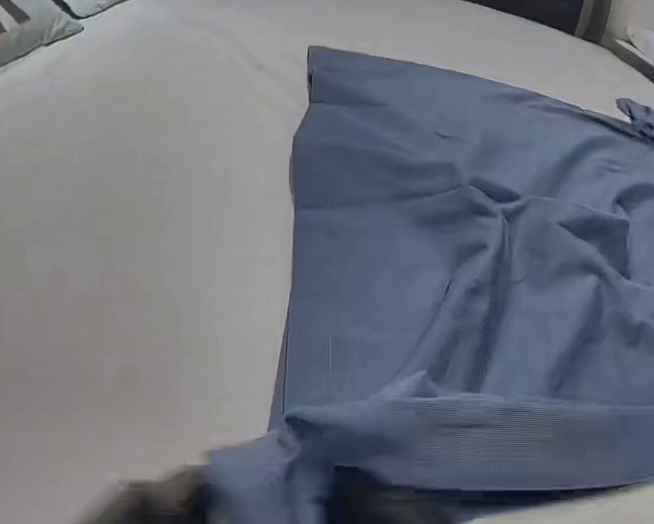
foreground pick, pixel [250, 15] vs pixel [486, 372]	Pixel [486, 372]
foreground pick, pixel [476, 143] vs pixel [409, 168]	Pixel [409, 168]
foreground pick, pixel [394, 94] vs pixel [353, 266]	Pixel [353, 266]
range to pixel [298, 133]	28 centimeters
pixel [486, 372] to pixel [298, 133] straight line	20 centimeters
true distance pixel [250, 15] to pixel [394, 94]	38 centimeters
